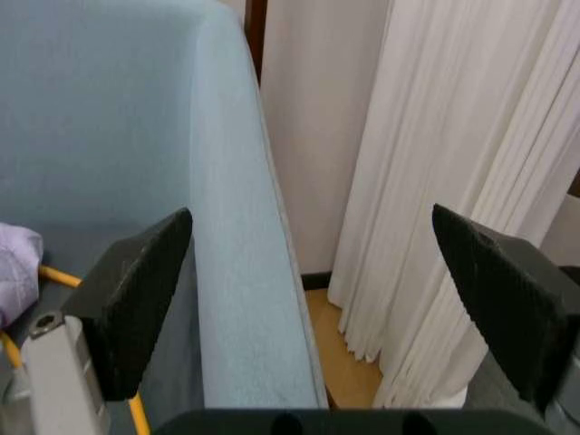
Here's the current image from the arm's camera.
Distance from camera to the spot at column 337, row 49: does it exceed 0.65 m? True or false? True.
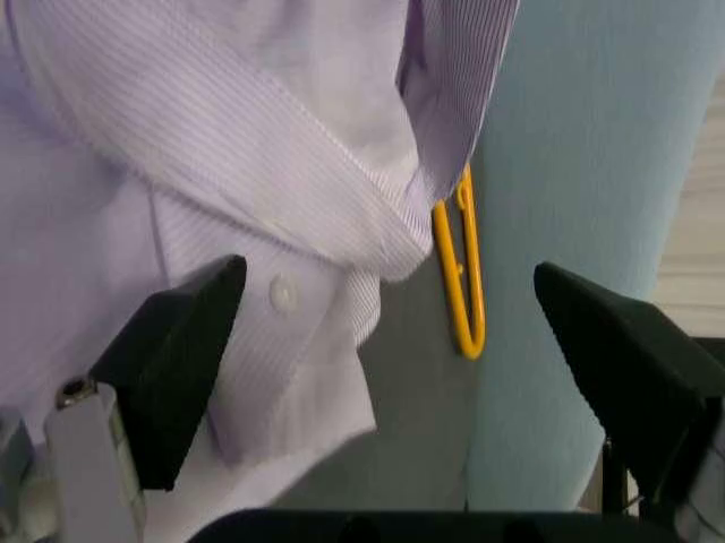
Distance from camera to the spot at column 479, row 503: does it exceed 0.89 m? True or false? False.
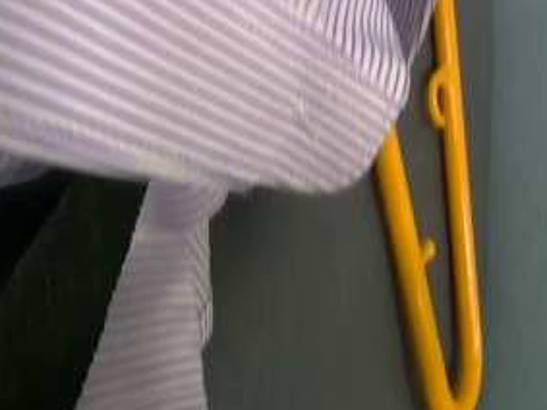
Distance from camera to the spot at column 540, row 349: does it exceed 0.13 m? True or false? True.
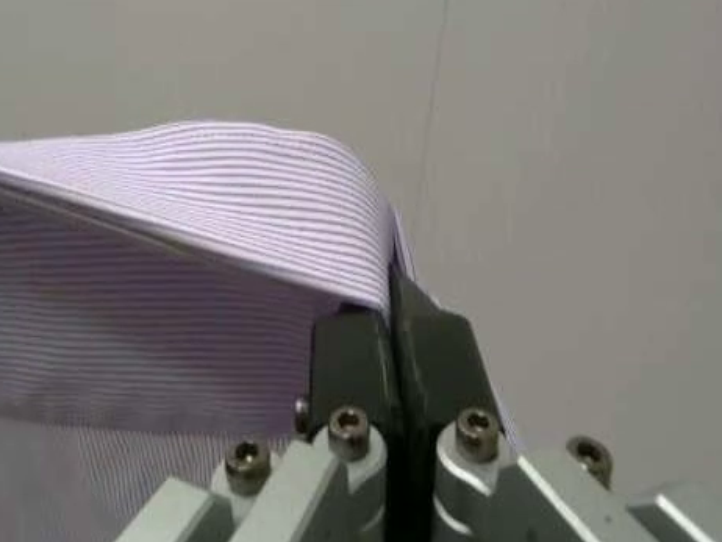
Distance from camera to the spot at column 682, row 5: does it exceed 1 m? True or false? False.
